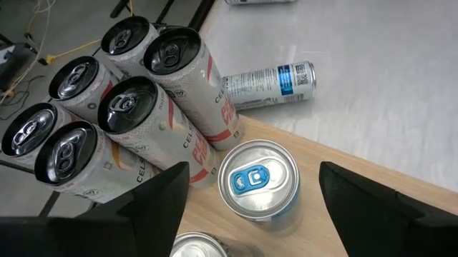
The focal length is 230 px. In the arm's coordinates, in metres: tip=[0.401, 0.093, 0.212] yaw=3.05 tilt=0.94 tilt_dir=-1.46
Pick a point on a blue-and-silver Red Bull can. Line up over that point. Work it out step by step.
Blue-and-silver Red Bull can: at (258, 175)
Spot straight below the gripper: (263, 191)
Error right in the picture ≈ -0.002 m
Error up in the picture ≈ 0.010 m
Picture right, in the arm's axes = (cos(yaw), sin(yaw)) = (cos(3.05), sin(3.05)) = (-0.996, 0.091)
Picture up, in the arm's axes = (-sin(yaw), cos(yaw)) = (-0.091, -0.996)
Move = error right · picture right + error up · picture up = -0.002 · (-0.996, 0.091) + 0.010 · (-0.091, -0.996) = (0.001, -0.010) m
Goal = tip + move = (0.401, 0.093) + (0.001, -0.010) = (0.402, 0.083) m
Distance to move = √(0.001² + (-0.010)²) = 0.010 m
Lined up to begin with (within 0.02 m)? 0.010 < 0.02, so yes
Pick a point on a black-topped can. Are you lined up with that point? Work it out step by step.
Black-topped can: at (45, 117)
Spot straight below the gripper: (263, 191)
Error right in the picture ≈ -0.183 m
Error up in the picture ≈ 0.075 m
Picture right, in the arm's axes = (cos(yaw), sin(yaw)) = (cos(3.05), sin(3.05)) = (-0.996, 0.091)
Picture up, in the arm's axes = (-sin(yaw), cos(yaw)) = (-0.091, -0.996)
Move = error right · picture right + error up · picture up = -0.183 · (-0.996, 0.091) + 0.075 · (-0.091, -0.996) = (0.175, -0.091) m
Goal = tip + move = (0.401, 0.093) + (0.175, -0.091) = (0.576, 0.002) m
Distance to move = √(0.175² + (-0.091)²) = 0.197 m
Lined up (within 0.02 m)? 0.197 ≥ 0.02, so no
